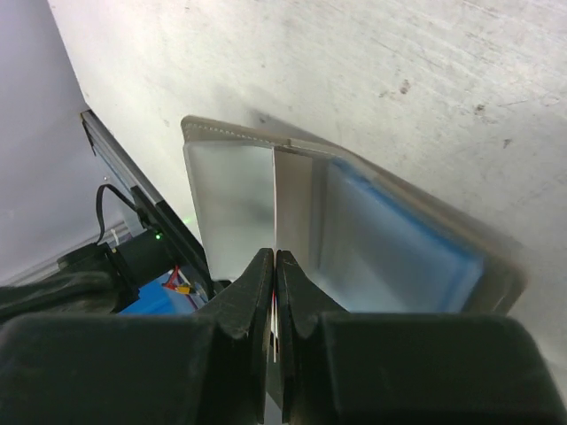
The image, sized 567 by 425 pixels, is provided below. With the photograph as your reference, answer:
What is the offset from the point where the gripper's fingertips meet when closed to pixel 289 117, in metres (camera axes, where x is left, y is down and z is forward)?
(-0.006, -0.062, 0.011)

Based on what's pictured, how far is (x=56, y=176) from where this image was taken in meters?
0.619

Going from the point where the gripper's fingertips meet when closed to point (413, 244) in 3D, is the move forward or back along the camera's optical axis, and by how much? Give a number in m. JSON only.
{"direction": "back", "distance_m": 0.023}

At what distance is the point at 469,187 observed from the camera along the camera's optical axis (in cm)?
10.7

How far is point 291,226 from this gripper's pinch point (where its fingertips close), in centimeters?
2.6

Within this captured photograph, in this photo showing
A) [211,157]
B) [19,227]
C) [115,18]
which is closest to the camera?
[211,157]

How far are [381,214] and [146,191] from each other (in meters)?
0.407

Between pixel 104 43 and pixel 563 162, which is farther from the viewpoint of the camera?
pixel 104 43

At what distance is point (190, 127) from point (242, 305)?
10.5 cm

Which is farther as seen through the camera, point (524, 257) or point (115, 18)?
point (115, 18)

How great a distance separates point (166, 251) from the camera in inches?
17.76

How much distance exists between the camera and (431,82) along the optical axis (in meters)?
0.101

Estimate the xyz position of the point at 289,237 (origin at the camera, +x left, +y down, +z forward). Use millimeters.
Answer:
(-4, 13, 174)

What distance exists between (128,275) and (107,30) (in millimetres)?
270

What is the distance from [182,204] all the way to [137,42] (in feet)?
0.523

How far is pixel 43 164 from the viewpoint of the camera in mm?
591

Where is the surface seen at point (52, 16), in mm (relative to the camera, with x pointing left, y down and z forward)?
(312, -266, 470)

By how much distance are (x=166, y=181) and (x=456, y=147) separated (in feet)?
1.055

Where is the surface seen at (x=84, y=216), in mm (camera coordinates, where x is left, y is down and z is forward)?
(408, 11, 718)

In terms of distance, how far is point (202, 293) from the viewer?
43.9cm

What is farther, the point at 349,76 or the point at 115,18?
the point at 115,18

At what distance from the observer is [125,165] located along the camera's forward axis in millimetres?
503

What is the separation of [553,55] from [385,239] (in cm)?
7.9

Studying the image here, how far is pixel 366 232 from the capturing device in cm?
14.6

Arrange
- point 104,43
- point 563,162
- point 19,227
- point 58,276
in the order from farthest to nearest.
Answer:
point 19,227
point 104,43
point 58,276
point 563,162

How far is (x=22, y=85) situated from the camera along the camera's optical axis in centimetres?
49.9

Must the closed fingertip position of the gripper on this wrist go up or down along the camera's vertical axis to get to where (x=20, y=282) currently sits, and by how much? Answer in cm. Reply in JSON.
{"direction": "down", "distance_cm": 12.7}
